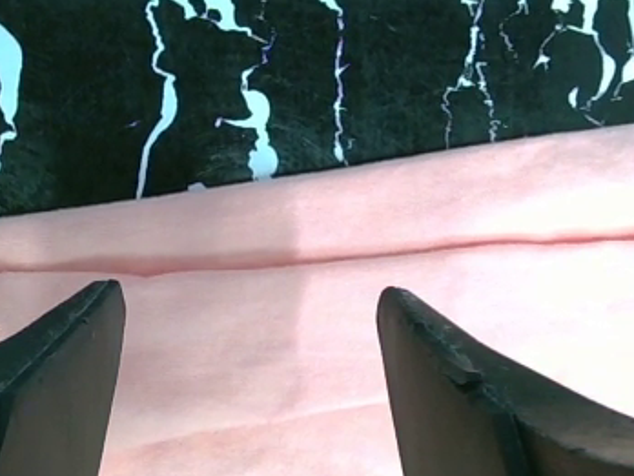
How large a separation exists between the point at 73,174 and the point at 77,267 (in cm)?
2.5

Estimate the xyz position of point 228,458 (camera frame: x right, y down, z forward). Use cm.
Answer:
(-2.6, 6.4, 20.6)

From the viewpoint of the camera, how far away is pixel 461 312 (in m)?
0.219

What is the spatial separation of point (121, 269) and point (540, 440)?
0.140 metres

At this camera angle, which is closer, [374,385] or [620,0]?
[374,385]

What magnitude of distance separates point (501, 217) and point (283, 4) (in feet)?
0.302

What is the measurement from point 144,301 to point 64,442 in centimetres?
8.6

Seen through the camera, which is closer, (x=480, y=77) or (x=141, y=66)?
(x=141, y=66)

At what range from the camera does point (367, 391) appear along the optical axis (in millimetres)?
211

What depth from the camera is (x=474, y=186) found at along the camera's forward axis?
8.61 inches

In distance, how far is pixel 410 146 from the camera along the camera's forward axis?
0.216 m

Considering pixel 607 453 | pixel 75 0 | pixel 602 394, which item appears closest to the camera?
pixel 607 453

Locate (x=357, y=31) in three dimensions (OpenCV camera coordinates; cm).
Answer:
(1.2, -6.1, 20.9)

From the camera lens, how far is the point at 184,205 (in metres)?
0.197

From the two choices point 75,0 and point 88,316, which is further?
point 75,0

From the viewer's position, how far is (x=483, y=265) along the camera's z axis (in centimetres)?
22.2

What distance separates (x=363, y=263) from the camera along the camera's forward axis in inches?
8.21

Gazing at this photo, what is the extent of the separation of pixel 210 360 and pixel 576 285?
118 mm

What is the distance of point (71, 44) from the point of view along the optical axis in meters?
0.186

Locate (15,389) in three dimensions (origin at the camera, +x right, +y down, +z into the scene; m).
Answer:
(-0.037, 0.019, 0.085)

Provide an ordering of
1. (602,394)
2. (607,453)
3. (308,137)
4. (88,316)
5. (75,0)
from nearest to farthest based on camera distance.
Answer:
(607,453)
(88,316)
(75,0)
(308,137)
(602,394)

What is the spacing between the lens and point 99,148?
0.190 m

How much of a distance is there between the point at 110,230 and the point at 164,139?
29 mm
